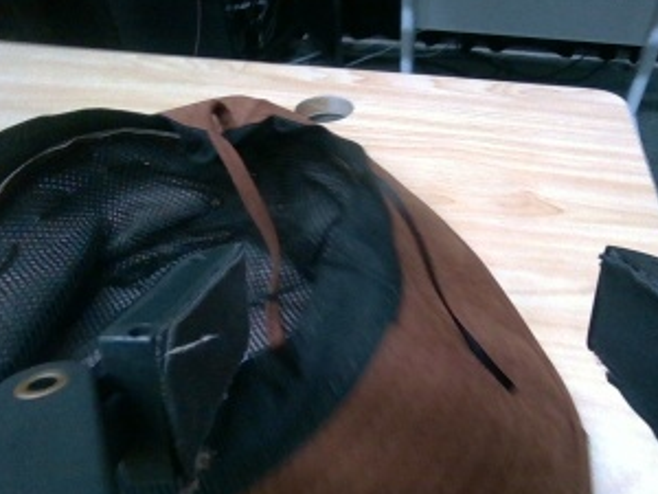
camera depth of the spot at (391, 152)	35.1 centimeters
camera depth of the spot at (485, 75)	183.2 centimeters
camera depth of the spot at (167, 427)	6.9 centimeters
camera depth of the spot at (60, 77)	50.8 centimeters
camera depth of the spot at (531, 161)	32.8 centimeters
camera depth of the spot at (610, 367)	8.8 centimeters
